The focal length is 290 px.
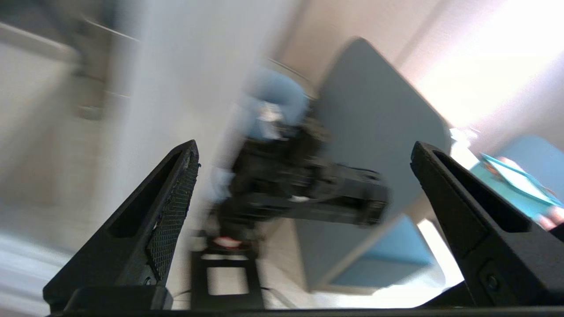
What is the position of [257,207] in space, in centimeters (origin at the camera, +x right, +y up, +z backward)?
(-4.6, -8.5, -51.9)

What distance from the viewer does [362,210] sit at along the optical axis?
605mm

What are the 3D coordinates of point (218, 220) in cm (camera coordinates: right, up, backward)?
(-12.5, -11.8, -56.2)

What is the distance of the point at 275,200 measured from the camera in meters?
0.517

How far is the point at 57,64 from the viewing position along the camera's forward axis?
1.988 ft

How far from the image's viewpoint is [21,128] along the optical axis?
522mm

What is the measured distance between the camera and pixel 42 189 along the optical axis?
2.692 feet

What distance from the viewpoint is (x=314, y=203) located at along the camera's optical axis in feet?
1.801

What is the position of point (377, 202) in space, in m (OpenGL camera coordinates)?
(0.196, -0.087, -0.592)

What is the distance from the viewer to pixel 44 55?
1.958 ft

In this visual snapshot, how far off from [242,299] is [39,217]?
2.232 ft

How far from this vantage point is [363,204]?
0.603m

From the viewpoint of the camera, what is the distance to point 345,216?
59.6 centimetres

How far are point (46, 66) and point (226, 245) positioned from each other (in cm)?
52.5
